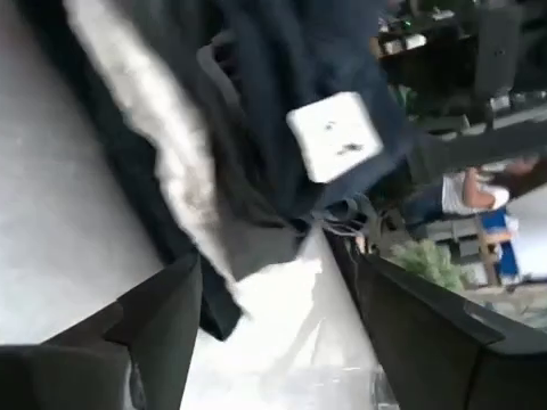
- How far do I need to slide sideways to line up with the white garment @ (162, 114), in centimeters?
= 5.4 left
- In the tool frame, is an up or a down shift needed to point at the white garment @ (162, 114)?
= up
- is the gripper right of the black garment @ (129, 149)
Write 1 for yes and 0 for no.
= 1
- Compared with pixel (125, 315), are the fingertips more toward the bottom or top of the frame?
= top
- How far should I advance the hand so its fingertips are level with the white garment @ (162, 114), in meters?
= 0.101
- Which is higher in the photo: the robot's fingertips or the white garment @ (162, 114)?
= the white garment @ (162, 114)
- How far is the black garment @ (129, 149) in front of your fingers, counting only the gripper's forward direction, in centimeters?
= 11.7
